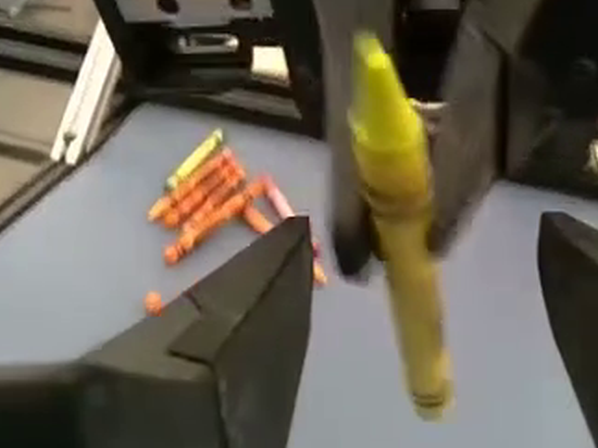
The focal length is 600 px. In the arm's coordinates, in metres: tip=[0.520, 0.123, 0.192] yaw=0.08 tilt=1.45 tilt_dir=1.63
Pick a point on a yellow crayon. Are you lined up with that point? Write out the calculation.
Yellow crayon: pixel (397, 204)
Where the gripper would land, going straight down: (422, 249)
Gap right in the picture ≈ -0.009 m
Gap up in the picture ≈ -0.012 m (measured in the arm's xy plane; from this camera angle, the point appears above the landing spot)
Picture right, in the arm's axes = (cos(yaw), sin(yaw)) = (cos(0.08), sin(0.08)) = (0.997, 0.080)
Picture up, in the arm's axes = (-sin(yaw), cos(yaw)) = (-0.080, 0.997)
Move = gap right × picture right + gap up × picture up = -0.009 × (0.997, 0.080) + (-0.012) × (-0.080, 0.997) = (-0.008, -0.013) m
Goal = tip + move = (0.520, 0.123) + (-0.008, -0.013) = (0.512, 0.110) m
Length of the move = √((-0.008)² + (-0.013)²) = 0.015 m
Lined up (within 0.02 m)? 0.015 < 0.02, so yes
